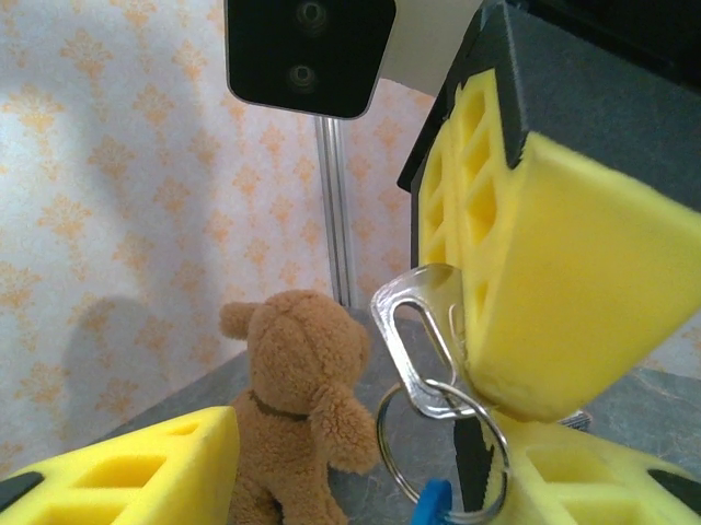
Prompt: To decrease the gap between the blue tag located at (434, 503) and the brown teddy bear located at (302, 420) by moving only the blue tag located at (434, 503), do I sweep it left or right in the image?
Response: left

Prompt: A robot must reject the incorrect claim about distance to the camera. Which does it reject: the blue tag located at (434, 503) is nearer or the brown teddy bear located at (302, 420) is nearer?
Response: the brown teddy bear is nearer

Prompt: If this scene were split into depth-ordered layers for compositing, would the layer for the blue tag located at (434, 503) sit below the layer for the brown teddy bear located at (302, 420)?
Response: no

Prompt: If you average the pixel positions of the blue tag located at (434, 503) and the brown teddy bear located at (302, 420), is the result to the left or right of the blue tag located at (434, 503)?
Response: left

